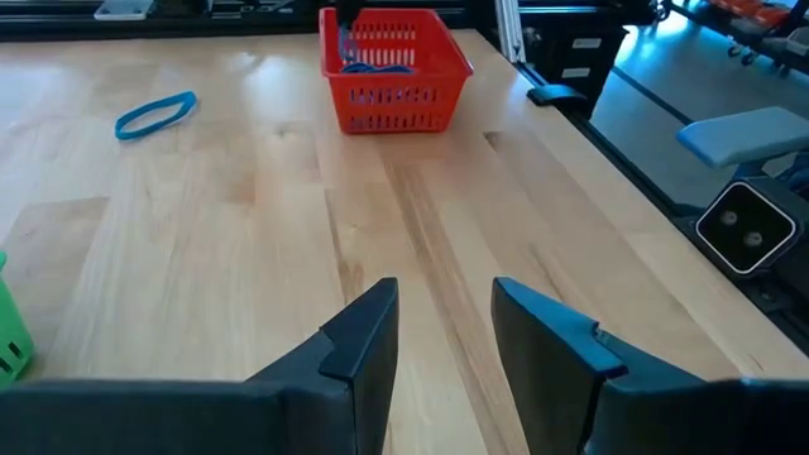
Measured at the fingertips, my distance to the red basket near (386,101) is 24 centimetres.
